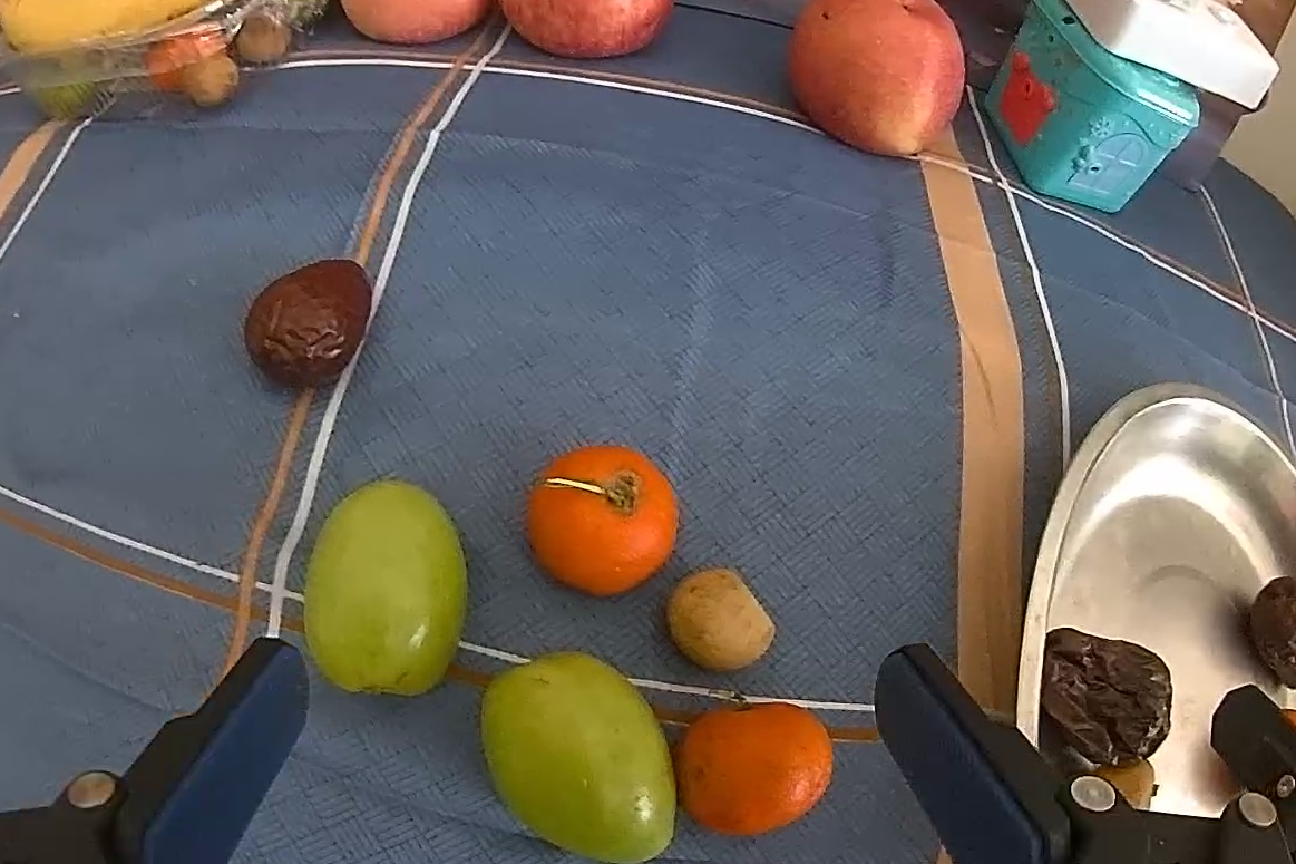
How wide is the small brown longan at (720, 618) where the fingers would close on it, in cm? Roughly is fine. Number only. 2
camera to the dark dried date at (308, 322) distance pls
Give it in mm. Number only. 172
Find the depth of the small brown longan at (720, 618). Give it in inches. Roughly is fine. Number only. 6
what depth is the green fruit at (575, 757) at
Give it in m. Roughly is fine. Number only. 0.13
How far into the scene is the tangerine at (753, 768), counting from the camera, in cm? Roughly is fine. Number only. 13
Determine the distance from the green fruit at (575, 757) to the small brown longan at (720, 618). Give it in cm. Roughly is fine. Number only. 5
